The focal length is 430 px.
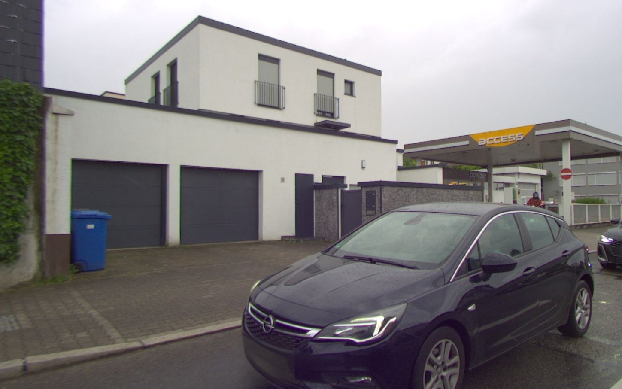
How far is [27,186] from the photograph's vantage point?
7.00 m

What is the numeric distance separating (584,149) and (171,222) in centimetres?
2676

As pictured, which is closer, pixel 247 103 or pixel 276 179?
pixel 276 179

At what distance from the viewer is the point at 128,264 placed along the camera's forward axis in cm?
860

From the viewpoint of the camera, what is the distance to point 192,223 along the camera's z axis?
1207 cm

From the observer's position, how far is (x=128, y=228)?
11.0 meters

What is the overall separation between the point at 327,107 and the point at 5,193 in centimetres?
1633

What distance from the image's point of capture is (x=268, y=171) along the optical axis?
13333 mm

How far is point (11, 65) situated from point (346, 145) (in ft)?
33.3

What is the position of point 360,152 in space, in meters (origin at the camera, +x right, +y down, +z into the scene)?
(1.87, -1.50, 15.75)

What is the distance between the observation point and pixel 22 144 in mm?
6733

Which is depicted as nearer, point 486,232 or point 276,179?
point 486,232

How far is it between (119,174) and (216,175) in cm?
261

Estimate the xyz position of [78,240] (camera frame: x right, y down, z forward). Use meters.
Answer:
(-4.15, 0.79, 7.85)

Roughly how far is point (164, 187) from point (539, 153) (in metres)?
26.0

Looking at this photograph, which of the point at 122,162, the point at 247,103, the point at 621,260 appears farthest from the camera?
the point at 247,103

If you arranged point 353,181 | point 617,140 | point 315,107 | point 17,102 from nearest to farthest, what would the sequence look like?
point 17,102 → point 353,181 → point 315,107 → point 617,140

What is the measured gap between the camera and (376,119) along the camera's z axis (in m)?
23.4

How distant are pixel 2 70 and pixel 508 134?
869 inches

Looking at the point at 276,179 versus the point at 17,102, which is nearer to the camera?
the point at 17,102

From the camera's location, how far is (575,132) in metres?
20.2

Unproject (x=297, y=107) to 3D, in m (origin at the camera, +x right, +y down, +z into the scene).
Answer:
(-0.60, -3.95, 20.19)

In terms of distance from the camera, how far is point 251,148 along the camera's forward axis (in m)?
13.0
